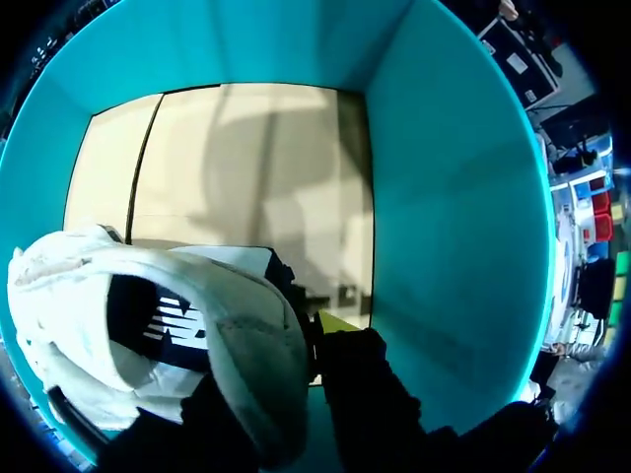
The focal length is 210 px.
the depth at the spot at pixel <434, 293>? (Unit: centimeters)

8.9 cm, roughly.

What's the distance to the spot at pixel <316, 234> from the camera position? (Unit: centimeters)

It's 15.8 cm away.

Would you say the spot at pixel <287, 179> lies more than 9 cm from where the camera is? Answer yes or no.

yes

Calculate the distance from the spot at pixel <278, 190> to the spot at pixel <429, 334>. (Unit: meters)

That's roughly 0.140 m.

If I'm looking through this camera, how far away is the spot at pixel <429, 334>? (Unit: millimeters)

I'd estimate 87 mm.

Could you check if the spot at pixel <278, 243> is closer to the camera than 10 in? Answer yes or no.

yes

